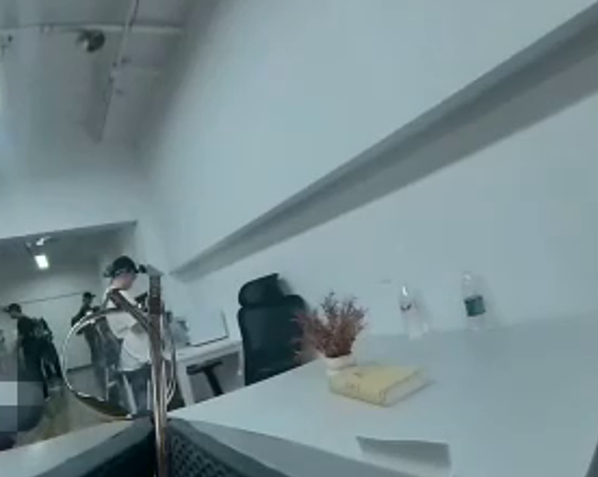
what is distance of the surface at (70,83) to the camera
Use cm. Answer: about 226.3 centimetres
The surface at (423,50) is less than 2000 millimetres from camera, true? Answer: yes
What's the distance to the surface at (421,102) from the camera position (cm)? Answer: about 110.3 centimetres
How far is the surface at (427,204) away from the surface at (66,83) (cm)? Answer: about 289.1 centimetres
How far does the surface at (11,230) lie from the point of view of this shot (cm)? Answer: about 226.6 centimetres
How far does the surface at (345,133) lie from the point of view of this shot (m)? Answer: about 1.351 metres
